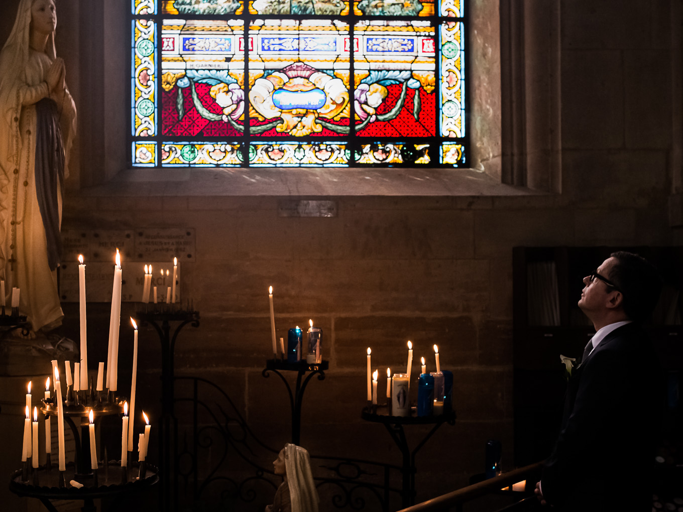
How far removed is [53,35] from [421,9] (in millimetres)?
2761

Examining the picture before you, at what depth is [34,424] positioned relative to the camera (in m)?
2.51

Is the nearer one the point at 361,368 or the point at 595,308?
the point at 595,308

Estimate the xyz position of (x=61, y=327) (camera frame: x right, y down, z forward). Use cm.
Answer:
(-174, 44, 495)

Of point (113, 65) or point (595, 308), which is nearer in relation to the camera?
point (595, 308)

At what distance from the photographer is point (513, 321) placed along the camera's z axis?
528 centimetres

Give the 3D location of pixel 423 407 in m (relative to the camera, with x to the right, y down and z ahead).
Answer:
(0.38, 0.71, 3.81)

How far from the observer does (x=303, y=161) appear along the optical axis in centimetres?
579

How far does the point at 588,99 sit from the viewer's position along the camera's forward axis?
547 centimetres

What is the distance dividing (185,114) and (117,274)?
345cm

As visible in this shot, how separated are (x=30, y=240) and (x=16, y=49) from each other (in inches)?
39.3

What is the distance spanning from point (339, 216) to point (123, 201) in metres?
1.37

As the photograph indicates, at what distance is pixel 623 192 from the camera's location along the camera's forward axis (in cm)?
544

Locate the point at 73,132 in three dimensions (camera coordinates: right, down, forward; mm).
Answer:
(-1473, -681, 4396)

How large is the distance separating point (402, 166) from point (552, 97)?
1.10 m

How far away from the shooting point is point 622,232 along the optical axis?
17.8 ft

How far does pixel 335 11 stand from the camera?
19.5 ft

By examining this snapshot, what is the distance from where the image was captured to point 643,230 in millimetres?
5428

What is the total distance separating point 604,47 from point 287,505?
3.68 metres

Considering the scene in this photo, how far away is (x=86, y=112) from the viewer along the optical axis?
5.22m
